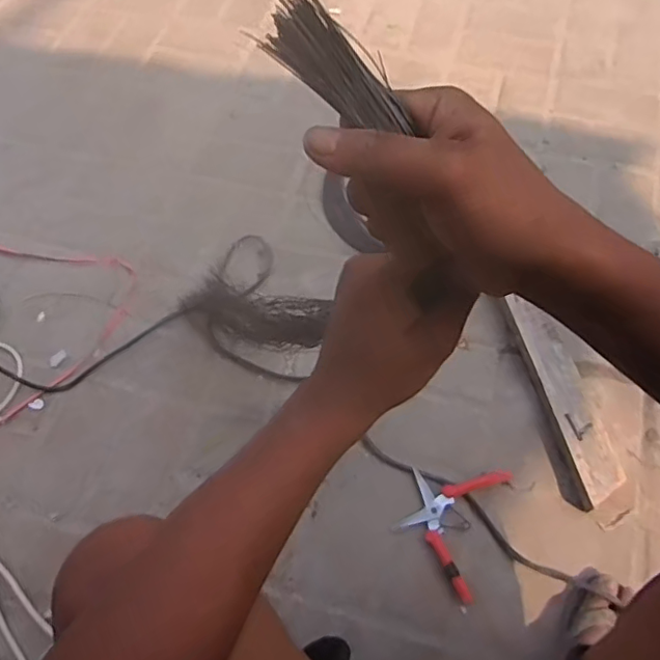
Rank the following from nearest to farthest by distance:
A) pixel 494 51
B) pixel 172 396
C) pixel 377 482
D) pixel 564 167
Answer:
pixel 377 482 → pixel 172 396 → pixel 564 167 → pixel 494 51

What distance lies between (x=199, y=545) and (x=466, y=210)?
0.736 ft

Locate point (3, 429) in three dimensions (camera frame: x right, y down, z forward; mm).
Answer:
(-502, 152, 904)

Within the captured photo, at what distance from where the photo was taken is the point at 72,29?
1363 millimetres

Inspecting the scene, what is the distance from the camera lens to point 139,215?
1.079 meters

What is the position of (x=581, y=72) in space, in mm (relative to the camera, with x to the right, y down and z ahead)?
(533, -546, 1246)

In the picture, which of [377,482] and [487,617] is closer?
[487,617]

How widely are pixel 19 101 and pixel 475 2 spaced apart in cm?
102.6

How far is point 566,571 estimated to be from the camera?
0.774 m

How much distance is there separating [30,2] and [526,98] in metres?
1.192

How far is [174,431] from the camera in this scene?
90.2 centimetres

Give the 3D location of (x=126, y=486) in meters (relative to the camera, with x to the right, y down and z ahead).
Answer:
(-0.301, 0.230, 0.868)

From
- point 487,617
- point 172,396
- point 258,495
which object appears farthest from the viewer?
point 172,396

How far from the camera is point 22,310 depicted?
3.295 ft

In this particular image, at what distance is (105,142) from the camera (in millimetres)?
1159

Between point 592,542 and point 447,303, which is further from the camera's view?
point 592,542

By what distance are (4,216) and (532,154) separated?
1004mm

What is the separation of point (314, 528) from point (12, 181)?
87.9cm

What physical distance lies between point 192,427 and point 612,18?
126.7cm

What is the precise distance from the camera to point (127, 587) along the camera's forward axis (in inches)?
12.81

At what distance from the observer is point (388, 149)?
237mm

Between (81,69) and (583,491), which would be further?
(81,69)

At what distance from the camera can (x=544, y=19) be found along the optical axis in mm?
1314
